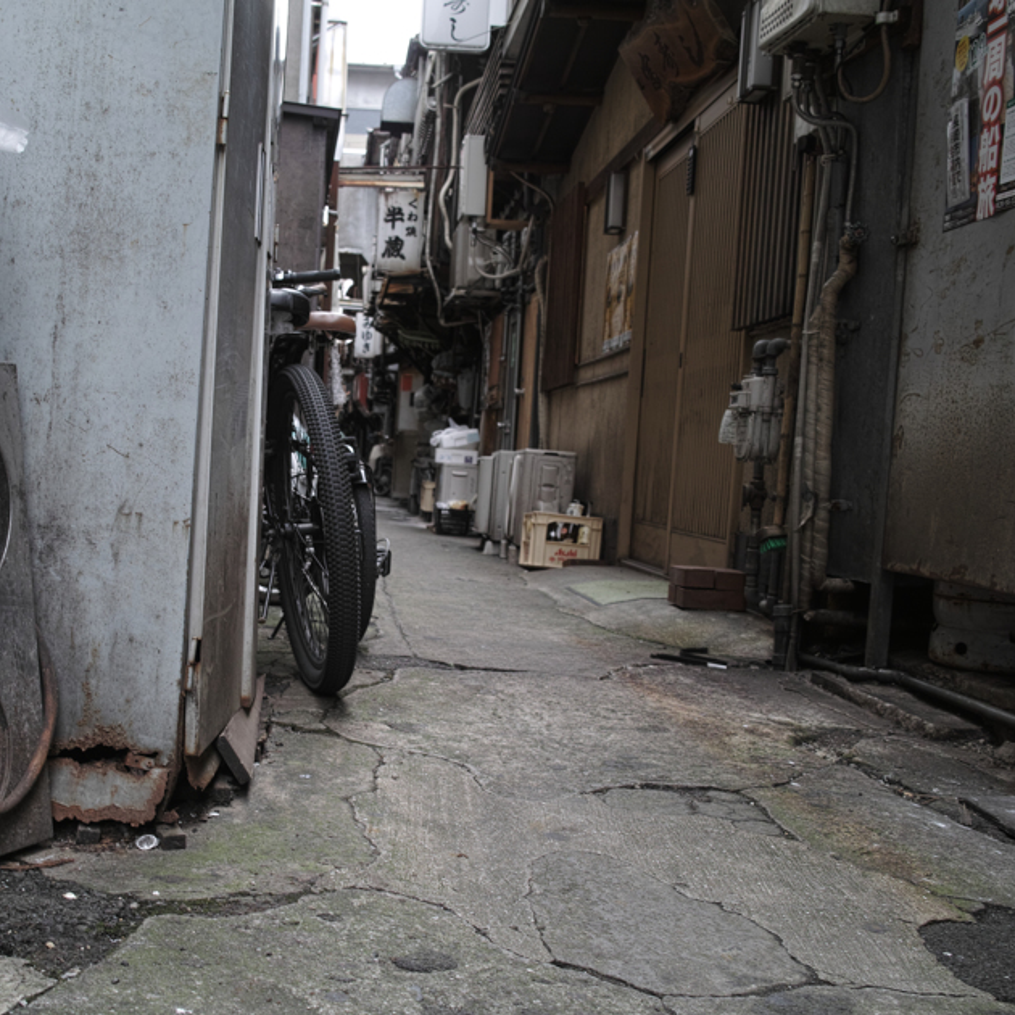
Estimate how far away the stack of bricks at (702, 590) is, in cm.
435.2
